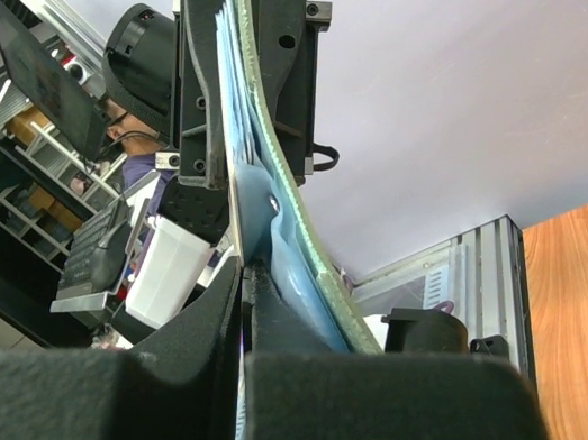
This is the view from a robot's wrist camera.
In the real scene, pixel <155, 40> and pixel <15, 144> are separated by 445 centimetres, point to point.
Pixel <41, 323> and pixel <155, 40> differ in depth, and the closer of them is pixel <155, 40>.
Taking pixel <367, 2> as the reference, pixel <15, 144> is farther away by 347 centimetres.
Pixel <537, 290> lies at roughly 57 centimetres from the camera.
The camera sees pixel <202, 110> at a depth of 23 centimetres.
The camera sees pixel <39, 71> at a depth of 62 centimetres.
